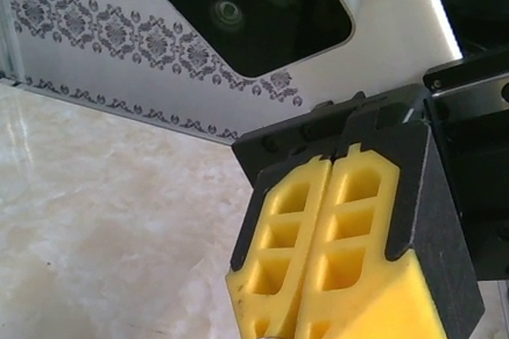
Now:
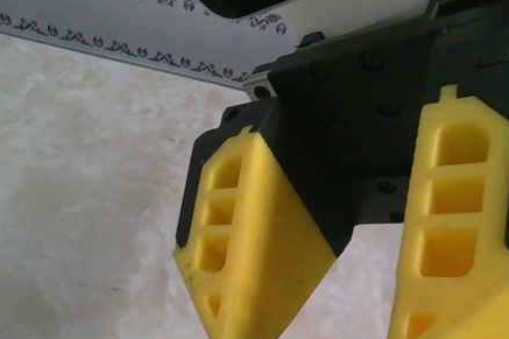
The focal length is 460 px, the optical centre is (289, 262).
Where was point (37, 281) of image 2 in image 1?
[92, 318]
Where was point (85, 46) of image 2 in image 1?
[163, 122]
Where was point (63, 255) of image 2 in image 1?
[118, 297]
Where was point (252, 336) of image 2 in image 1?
moved
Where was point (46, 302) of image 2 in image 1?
[96, 337]
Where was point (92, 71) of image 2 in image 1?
[166, 142]
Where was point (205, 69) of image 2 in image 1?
hidden
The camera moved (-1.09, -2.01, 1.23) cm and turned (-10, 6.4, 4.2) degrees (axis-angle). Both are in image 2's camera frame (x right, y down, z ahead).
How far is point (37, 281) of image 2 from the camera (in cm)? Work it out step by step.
Match in image 1: (92, 318)
Lens distortion: small
With the camera's turn undone = (92, 318) rotated by (10, -6.4, -4.2) degrees = (32, 255)
Shift in y = 255 − 281 = -26 px
Pixels from centre = 255 − 262 = -7 px
Depth = (focal length × move down − pixels from centre × move ahead) / shift = (460 × (-2.01) − (-7) × 1.23) / (-26) = (-924.6 − (-8.61)) / (-26) = -915.99 / (-26) = 35.2 cm
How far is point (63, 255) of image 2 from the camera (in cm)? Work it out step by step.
Match in image 1: (118, 297)
Lens distortion: small
With the camera's turn undone = (118, 297) rotated by (10, -6.4, -4.2) degrees = (57, 231)
Shift in y = 231 − 255 = -24 px
Pixels from centre = 231 − 262 = -31 px
Depth = (focal length × move down − pixels from centre × move ahead) / shift = (460 × (-2.01) − (-31) × 1.23) / (-24) = (-924.6 − (-38.13)) / (-24) = -886.47 / (-24) = 36.9 cm
